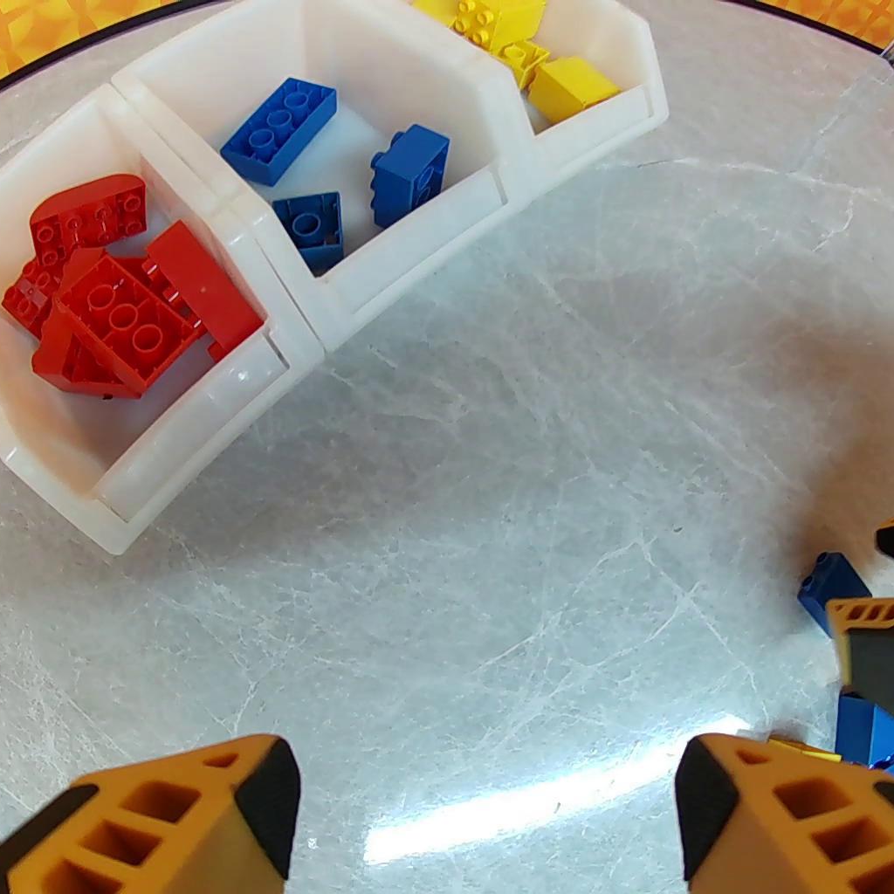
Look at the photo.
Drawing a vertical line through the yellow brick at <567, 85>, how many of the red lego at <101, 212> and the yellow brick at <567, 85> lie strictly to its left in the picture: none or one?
one
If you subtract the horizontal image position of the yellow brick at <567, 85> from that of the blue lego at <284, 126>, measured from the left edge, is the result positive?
no
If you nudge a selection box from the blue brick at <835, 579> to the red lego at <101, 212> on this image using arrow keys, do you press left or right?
left
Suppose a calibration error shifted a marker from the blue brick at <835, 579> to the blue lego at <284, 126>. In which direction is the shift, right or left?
left
